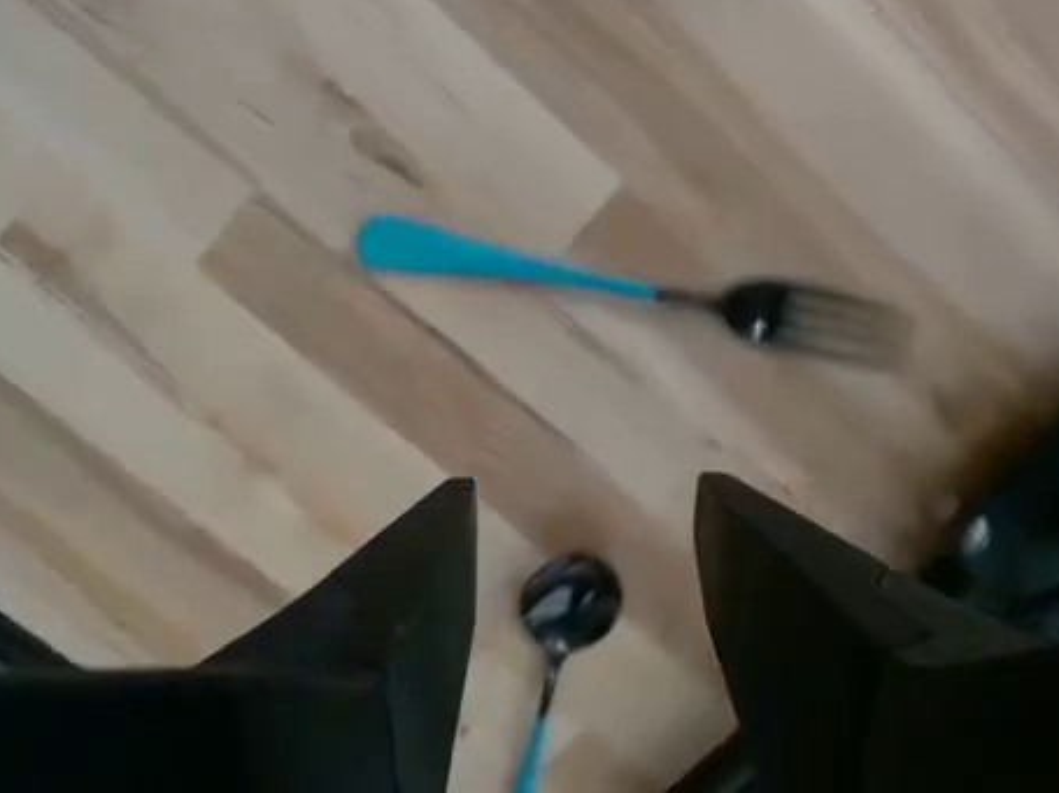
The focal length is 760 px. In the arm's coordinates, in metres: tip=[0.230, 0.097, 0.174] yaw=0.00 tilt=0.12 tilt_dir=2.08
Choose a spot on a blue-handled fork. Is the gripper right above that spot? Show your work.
Blue-handled fork: pixel (615, 282)
Going straight down, the gripper lands at: (572, 304)
Gap right in the image ~ 0.016 m
Gap up in the image ~ 0.009 m
Image right, in the arm's axes = (cos(yaw), sin(yaw)) = (cos(0.00), sin(0.00)) = (1.000, 0.000)
Image up, in the arm's axes = (-sin(yaw), cos(yaw)) = (0.000, 1.000)
Move = gap right * image right + gap up * image up = 0.016 * (1.000, 0.000) + 0.009 * (0.000, 1.000) = (0.016, 0.009) m
Target = tip + move = (0.230, 0.097) + (0.016, 0.009) = (0.246, 0.106) m
Length of the move = sqrt(0.016**2 + 0.009**2) = 0.018 m
Lined up (within 0.02 m)? 0.018 < 0.02, so yes
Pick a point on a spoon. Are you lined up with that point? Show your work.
Spoon: pixel (559, 603)
Going straight down, the gripper lands at: (572, 304)
Gap right in the image ~ -0.003 m
Gap up in the image ~ -0.125 m
Image right, in the arm's axes = (cos(yaw), sin(yaw)) = (cos(0.00), sin(0.00)) = (1.000, 0.000)
Image up, in the arm's axes = (-sin(yaw), cos(yaw)) = (0.000, 1.000)
Move = gap right * image right + gap up * image up = -0.003 * (1.000, 0.000) + (-0.125) * (0.000, 1.000) = (-0.003, -0.125) m
Target = tip + move = (0.230, 0.097) + (-0.003, -0.125) = (0.227, -0.028) m
Length of the move = sqrt((-0.003)**2 + (-0.125)**2) = 0.125 m
Lined up (within 0.02 m)? 0.125 >= 0.02, so no
